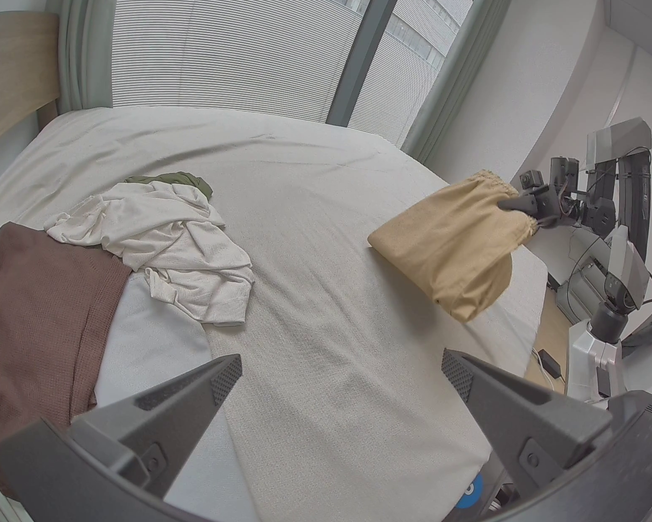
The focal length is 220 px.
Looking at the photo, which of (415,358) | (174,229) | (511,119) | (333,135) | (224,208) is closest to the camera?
(174,229)

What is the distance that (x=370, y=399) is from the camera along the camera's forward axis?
22.8cm

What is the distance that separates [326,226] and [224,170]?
0.277 m

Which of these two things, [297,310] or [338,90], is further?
[338,90]

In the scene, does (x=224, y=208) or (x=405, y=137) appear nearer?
(x=224, y=208)

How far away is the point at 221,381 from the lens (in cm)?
7.9

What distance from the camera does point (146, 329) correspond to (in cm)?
18.3

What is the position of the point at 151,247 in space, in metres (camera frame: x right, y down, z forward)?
(-0.211, -0.014, 0.221)

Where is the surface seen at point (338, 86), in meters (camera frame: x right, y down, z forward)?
(0.073, -1.163, 1.185)

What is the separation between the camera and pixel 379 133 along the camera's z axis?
1518mm

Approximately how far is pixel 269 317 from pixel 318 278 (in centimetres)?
10.1

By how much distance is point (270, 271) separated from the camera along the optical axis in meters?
0.315

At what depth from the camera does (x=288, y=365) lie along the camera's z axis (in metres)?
0.233

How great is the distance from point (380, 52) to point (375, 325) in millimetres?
1616

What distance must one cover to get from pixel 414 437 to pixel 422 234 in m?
0.284

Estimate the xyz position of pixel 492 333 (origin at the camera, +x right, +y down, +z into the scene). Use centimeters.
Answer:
(33.3, 15.2, 35.8)

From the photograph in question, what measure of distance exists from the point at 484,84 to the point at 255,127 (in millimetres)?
1970

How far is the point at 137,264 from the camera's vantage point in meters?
0.210

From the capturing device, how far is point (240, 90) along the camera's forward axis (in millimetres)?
934

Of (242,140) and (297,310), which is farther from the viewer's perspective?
(242,140)

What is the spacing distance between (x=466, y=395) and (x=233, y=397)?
0.207m

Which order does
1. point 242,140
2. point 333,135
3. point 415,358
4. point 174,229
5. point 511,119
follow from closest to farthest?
1. point 174,229
2. point 415,358
3. point 242,140
4. point 333,135
5. point 511,119

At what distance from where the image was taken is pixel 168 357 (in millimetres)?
181
